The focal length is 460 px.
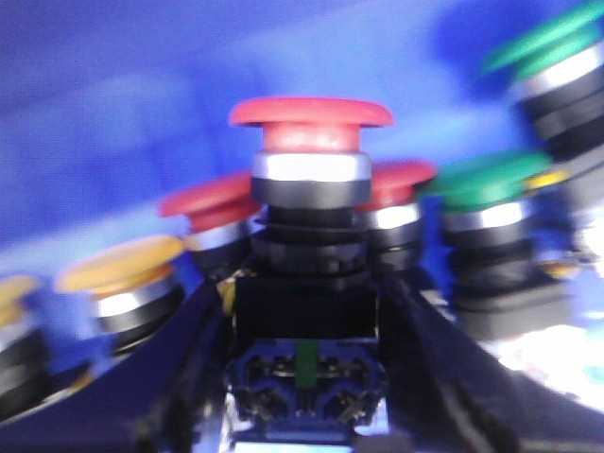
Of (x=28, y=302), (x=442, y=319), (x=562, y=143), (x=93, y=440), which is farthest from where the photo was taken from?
(x=28, y=302)

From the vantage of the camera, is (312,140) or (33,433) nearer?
(33,433)

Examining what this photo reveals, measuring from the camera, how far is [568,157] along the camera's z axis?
134 millimetres

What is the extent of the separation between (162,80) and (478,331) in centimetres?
12.8

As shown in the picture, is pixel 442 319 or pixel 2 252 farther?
pixel 2 252

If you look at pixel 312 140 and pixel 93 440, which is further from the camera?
pixel 312 140

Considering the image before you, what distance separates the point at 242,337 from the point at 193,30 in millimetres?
101

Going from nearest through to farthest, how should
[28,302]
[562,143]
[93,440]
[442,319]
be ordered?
[93,440] → [442,319] → [562,143] → [28,302]

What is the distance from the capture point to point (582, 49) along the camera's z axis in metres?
0.12

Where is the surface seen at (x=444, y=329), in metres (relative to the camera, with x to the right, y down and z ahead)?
(0.026, 0.019, 0.088)

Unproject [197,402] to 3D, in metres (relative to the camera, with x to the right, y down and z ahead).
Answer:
(-0.018, 0.031, 0.083)

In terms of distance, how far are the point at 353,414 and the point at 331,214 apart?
1.70 inches

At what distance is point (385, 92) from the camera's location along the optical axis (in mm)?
158

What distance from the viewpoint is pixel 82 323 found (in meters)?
0.16

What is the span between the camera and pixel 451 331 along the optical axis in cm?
8.7

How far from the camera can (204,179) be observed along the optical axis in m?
0.16

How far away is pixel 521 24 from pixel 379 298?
10.8cm

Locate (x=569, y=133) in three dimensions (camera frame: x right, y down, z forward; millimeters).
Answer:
(76, -26, 133)

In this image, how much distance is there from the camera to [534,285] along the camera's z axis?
0.451 ft

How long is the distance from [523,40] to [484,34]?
28mm

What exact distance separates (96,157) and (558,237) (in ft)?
0.50

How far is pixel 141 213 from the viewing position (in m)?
0.16

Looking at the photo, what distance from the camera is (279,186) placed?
0.331ft
